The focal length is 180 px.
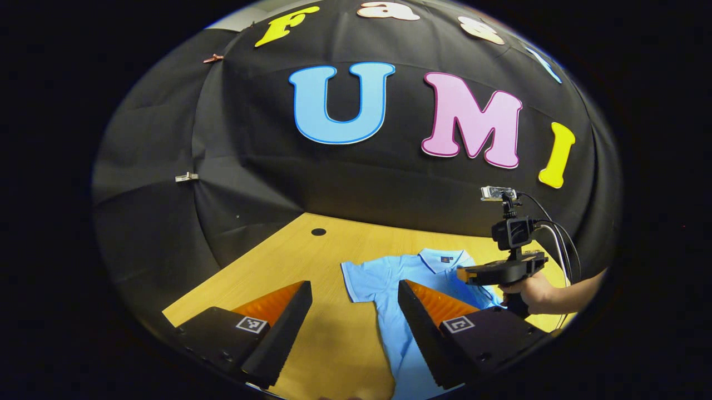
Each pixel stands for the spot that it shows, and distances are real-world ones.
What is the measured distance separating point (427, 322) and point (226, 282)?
0.450 metres

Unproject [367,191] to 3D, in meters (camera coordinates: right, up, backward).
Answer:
(0.044, 0.047, -0.584)

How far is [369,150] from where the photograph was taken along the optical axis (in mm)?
500

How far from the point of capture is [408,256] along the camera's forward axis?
49.6 cm

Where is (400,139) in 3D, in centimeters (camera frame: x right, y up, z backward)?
(12.9, 20.6, -46.1)

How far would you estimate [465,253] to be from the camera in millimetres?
469

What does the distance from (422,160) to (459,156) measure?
0.115 meters

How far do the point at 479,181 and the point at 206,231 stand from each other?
100.8 centimetres

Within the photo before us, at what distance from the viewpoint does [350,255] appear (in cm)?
46.6

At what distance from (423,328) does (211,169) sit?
2.467 ft

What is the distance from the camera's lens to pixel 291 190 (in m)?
0.652

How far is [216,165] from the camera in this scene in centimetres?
50.9

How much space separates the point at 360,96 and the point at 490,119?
0.389 meters

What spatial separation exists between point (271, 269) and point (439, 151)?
587mm

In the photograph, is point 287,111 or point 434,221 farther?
point 434,221

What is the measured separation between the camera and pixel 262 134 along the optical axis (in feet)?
1.758

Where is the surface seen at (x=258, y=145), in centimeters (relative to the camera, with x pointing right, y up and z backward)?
(-35.6, 24.8, -56.1)

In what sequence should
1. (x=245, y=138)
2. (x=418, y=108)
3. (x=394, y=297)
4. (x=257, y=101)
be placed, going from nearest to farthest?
1. (x=394, y=297)
2. (x=418, y=108)
3. (x=257, y=101)
4. (x=245, y=138)

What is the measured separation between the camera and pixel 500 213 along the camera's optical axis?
1.580ft

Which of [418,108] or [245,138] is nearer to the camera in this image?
[418,108]

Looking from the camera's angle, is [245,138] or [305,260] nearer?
[305,260]

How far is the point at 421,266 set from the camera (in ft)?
1.473

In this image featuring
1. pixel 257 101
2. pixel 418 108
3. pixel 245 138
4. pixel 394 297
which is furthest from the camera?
pixel 245 138
